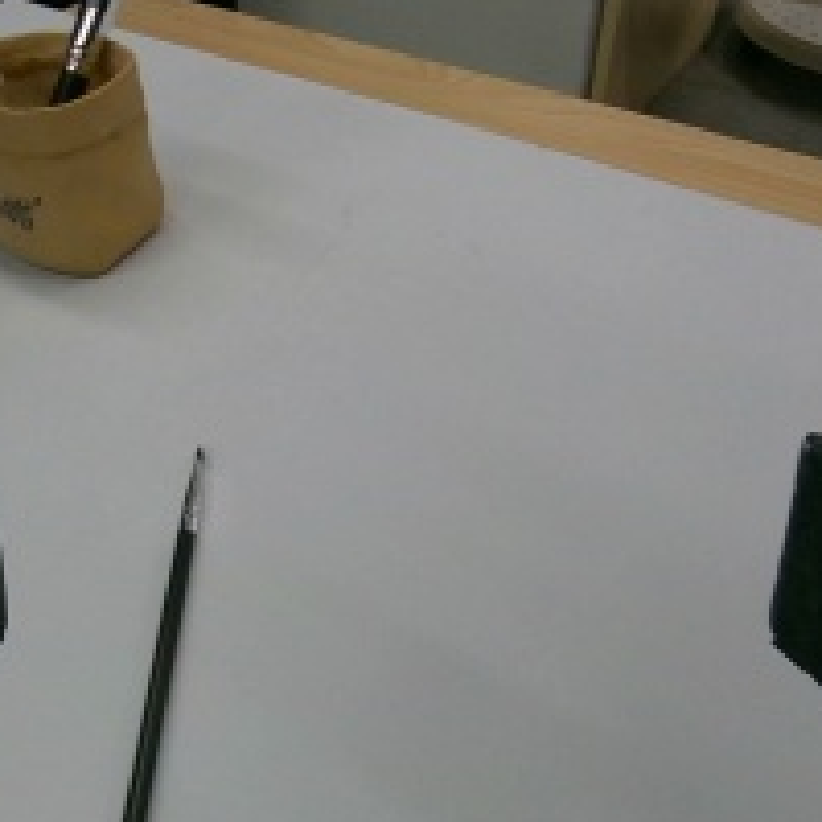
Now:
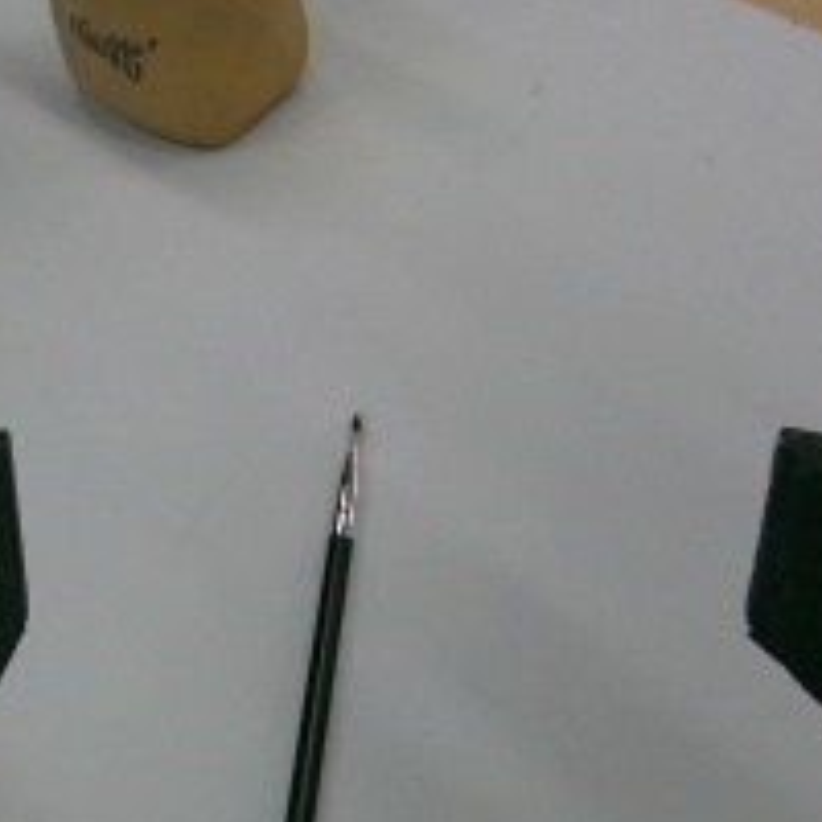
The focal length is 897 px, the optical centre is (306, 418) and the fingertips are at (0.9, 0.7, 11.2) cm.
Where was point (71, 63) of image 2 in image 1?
out of view
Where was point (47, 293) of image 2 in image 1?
out of view
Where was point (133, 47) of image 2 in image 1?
[24, 204]
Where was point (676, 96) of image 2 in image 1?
[451, 207]
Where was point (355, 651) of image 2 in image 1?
[196, 637]
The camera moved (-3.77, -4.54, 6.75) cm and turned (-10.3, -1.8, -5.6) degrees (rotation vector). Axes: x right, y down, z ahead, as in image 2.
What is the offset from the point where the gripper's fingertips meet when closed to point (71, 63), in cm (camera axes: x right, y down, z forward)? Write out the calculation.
In image 1: out of view, so can't triangulate
Depth ≈ 29.6 cm
Right of the camera = (x - centre x) * depth / focal length = (71 - 306) * 29.6 / 897 = -7.8 cm
Down from the camera = (y - centre y) * depth / focal length = (63 - 418) * 29.6 / 897 = -11.7 cm
From the fingertips = (right, down, depth) - fingertips = (-7.8, -11.7, 29.6) - (0.9, 0.7, 11.2) = (-8.7, -12.4, 18.4) cm
Between the fingers? no
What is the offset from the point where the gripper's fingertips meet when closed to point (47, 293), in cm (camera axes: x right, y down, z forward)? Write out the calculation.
In image 1: out of view, so can't triangulate
Depth ≈ 26.0 cm
Right of the camera = (x - centre x) * depth / focal length = (47 - 306) * 26.0 / 897 = -7.5 cm
Down from the camera = (y - centre y) * depth / focal length = (293 - 418) * 26.0 / 897 = -3.6 cm
From the fingertips = (right, down, depth) - fingertips = (-7.5, -3.6, 26.0) - (0.9, 0.7, 11.2) = (-8.4, -4.3, 14.8) cm
Between the fingers? no
